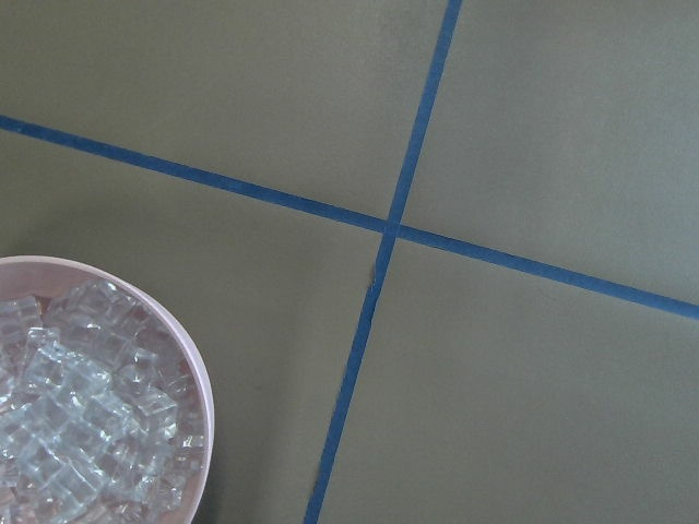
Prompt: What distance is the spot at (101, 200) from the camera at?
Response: 37.8 cm

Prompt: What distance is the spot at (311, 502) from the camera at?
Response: 37.0 cm

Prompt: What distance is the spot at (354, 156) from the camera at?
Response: 37.8 cm

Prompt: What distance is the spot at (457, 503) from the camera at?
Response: 37.0 cm

